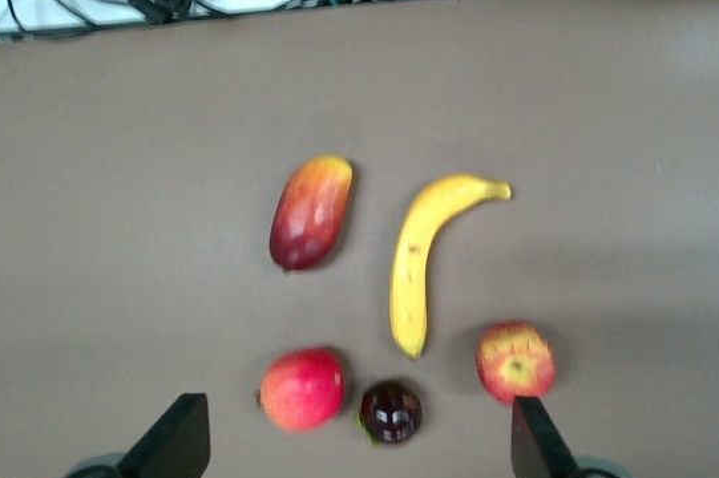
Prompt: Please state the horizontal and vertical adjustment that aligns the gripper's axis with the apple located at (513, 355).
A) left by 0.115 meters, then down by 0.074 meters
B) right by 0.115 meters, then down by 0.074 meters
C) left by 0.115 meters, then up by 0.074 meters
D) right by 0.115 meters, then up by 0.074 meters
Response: B

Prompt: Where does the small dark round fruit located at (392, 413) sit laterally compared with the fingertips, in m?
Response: Right by 0.010 meters

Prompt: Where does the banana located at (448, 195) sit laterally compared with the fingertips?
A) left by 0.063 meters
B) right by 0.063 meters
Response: B

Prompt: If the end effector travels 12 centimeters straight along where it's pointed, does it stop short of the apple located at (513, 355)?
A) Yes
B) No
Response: A

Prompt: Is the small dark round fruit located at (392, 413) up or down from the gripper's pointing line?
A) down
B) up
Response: A

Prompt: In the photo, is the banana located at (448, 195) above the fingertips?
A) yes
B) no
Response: A

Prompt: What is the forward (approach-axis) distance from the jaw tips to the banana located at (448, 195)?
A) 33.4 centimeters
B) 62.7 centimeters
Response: A

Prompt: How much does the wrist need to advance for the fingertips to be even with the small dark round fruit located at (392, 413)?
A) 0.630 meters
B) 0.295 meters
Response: B

